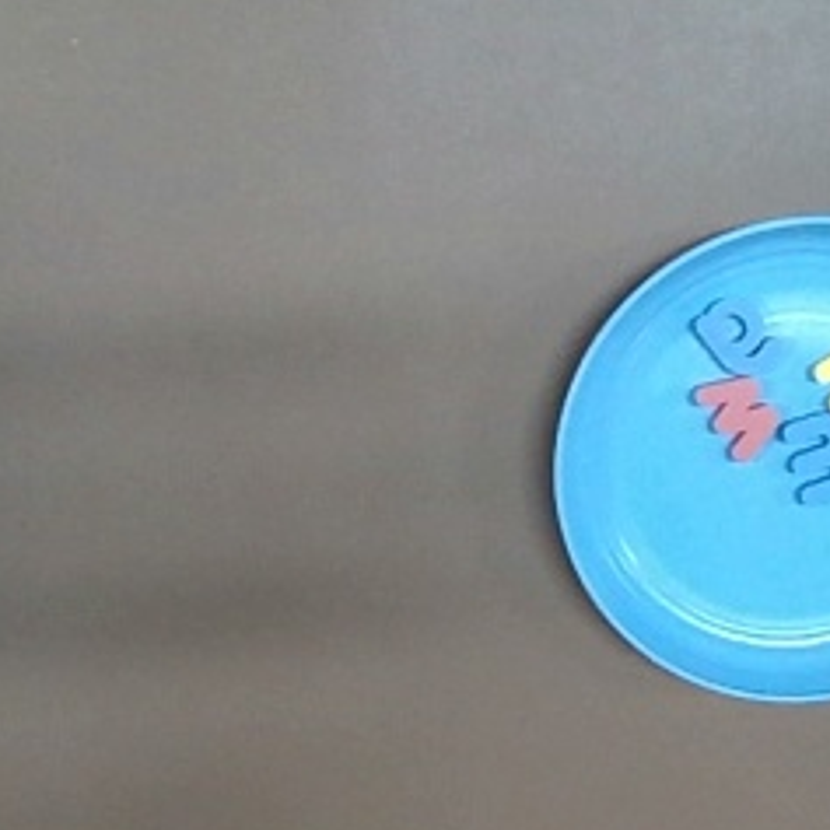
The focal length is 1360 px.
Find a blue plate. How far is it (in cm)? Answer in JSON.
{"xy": [807, 439], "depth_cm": 54.9}
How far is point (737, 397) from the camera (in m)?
0.542
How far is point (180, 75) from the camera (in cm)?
52.3
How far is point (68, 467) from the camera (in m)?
0.570
